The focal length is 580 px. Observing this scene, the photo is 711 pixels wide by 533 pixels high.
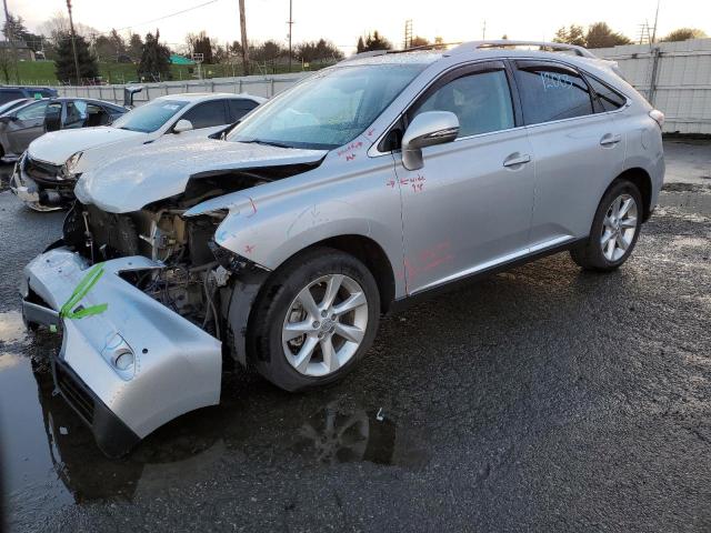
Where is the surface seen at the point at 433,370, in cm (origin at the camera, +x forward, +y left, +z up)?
(354, -48, -64)

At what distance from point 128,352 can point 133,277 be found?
62cm

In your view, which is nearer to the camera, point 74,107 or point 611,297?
point 611,297

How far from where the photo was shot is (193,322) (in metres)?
3.03

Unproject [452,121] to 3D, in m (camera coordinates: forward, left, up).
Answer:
(3.22, -0.54, 0.81)

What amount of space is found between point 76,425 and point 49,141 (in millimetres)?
6383

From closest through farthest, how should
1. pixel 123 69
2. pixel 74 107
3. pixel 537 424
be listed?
1. pixel 537 424
2. pixel 74 107
3. pixel 123 69

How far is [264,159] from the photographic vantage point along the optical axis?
308 centimetres

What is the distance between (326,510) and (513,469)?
2.91 feet

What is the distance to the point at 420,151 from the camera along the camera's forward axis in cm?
333

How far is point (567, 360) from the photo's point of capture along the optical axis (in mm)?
3645

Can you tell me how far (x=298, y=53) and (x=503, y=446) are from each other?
220ft

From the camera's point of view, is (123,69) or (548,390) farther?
(123,69)

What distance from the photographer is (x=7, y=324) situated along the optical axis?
13.7 ft

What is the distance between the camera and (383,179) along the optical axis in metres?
3.23

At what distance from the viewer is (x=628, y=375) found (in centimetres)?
346

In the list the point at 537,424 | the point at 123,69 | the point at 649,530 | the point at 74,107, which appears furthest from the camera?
the point at 123,69

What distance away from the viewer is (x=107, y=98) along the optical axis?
120ft

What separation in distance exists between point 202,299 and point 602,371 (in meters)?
2.41

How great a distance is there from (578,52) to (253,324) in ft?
12.7

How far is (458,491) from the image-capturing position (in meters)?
2.49

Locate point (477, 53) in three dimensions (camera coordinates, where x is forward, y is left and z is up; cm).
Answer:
(388, -82, 143)

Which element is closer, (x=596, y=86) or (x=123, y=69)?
(x=596, y=86)
